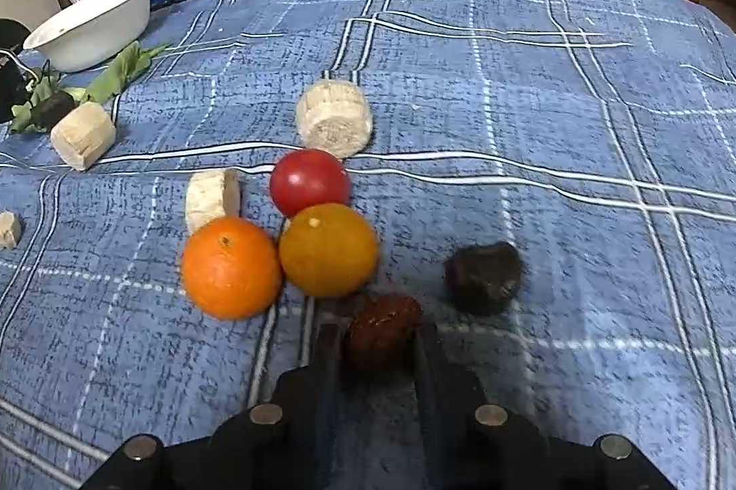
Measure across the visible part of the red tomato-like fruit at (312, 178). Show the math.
Actual size ~ 2.9 cm
Edge pixels: (269, 189), (346, 171)
Size in pixels = sqrt((346 - 269)**2 + (189 - 171)**2) = 79 px
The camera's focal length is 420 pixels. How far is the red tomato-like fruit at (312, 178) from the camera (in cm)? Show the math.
Depth = focal length * actual size / size in pixels = 420 * 2.9 / 79 = 15.4 cm
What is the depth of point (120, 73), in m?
0.253
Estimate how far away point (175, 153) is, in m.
0.198
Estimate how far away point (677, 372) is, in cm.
11.0
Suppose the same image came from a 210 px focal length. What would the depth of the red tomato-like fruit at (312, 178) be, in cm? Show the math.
Depth = focal length * actual size / size in pixels = 210 * 2.9 / 79 = 7.7 cm
